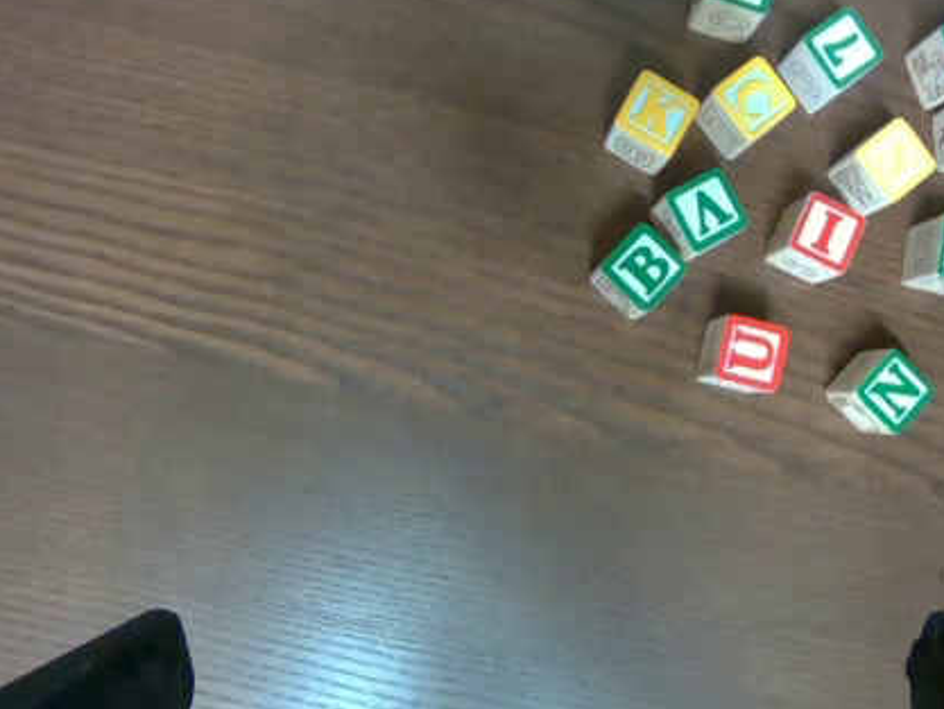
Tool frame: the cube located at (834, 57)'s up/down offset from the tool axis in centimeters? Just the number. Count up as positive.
6.4
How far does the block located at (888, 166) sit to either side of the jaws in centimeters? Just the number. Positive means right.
16.0
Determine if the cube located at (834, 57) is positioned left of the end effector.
no
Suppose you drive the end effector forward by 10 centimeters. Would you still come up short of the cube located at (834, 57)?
yes
